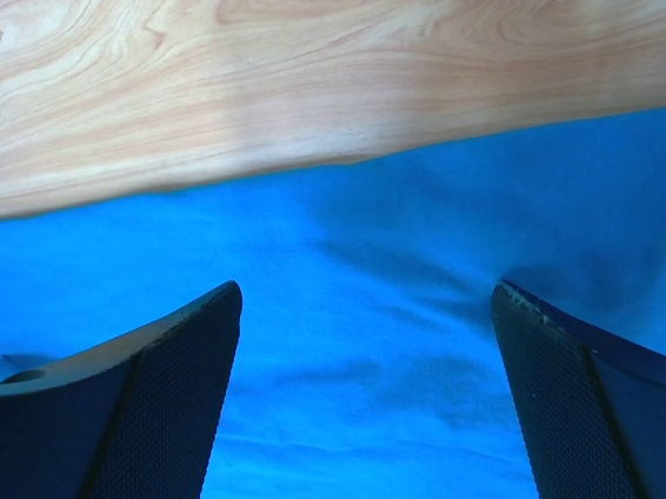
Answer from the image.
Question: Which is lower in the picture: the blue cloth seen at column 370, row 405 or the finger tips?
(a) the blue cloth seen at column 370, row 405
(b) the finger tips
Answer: (a) the blue cloth seen at column 370, row 405

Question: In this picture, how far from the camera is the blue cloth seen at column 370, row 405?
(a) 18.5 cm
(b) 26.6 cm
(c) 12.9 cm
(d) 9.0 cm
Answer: (a) 18.5 cm

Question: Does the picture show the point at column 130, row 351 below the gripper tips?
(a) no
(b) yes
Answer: (b) yes

